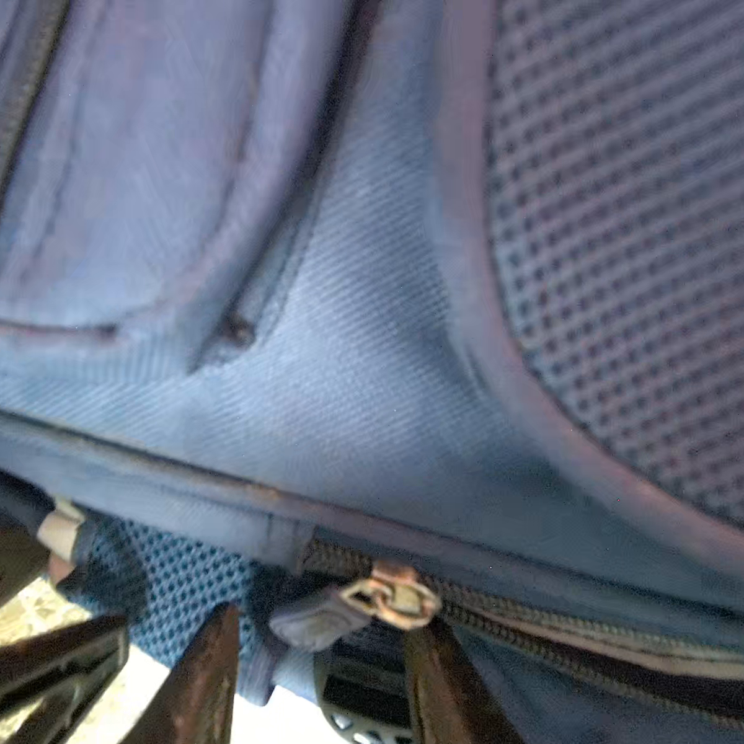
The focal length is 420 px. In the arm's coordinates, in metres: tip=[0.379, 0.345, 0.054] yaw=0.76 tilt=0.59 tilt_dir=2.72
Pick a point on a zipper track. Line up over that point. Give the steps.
Zipper track: at (330, 559)
Where the gripper would land: (314, 622)
Error right in the picture ≈ 0.005 m
Error up in the picture ≈ 0.016 m
Picture right, in the arm's axes = (cos(yaw), sin(yaw)) = (cos(0.76), sin(0.76)) = (0.725, 0.689)
Picture up, in the arm's axes = (-sin(yaw), cos(yaw)) = (-0.689, 0.725)
Move = error right × picture right + error up × picture up = 0.005 × (0.725, 0.689) + 0.016 × (-0.689, 0.725) = (-0.007, 0.015) m
New position = tip + move = (0.379, 0.345) + (-0.007, 0.015) = (0.372, 0.360) m
Distance to move = √((-0.007)² + 0.015²) = 0.017 m
Already lined up (within 0.02 m)? 0.017 < 0.02, so yes
